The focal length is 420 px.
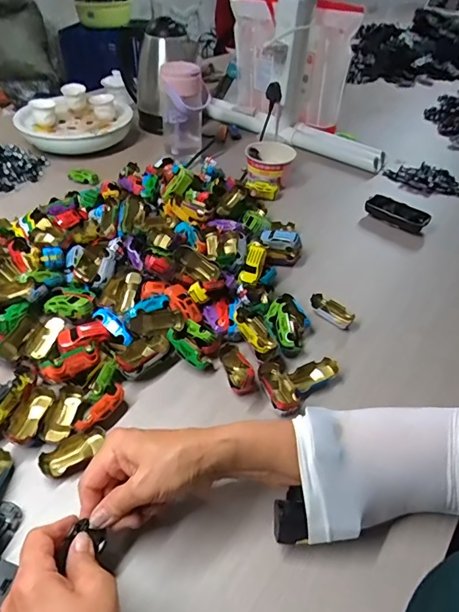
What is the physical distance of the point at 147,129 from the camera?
102.3 cm

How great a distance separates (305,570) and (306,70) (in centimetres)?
91.2

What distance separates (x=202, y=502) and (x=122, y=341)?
8.27 inches

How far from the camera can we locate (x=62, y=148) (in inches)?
35.03

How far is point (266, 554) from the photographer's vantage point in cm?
36.6

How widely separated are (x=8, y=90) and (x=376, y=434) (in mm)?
2404

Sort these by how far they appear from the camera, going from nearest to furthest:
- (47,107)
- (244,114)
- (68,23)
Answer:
(47,107) < (244,114) < (68,23)

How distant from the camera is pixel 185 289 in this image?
56.5cm

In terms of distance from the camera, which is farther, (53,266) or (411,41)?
(411,41)

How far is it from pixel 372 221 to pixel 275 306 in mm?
295

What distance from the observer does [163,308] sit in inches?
20.90

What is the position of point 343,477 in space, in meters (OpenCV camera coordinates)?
(0.095, 0.144, 0.353)

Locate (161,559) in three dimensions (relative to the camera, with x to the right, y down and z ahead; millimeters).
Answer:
(-60, 221, 368)

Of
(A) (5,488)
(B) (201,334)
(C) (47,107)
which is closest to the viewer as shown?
(A) (5,488)

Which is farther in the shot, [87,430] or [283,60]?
[283,60]

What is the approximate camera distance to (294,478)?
360mm

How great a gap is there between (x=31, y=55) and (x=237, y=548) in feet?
8.127

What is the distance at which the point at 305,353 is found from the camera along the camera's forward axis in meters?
0.536

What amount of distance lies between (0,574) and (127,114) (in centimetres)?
91.9

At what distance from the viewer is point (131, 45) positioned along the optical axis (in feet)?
3.195

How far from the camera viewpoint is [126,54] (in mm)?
995

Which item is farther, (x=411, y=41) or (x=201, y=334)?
(x=411, y=41)

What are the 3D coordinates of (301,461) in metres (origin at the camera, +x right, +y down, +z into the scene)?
(0.061, 0.132, 0.358)
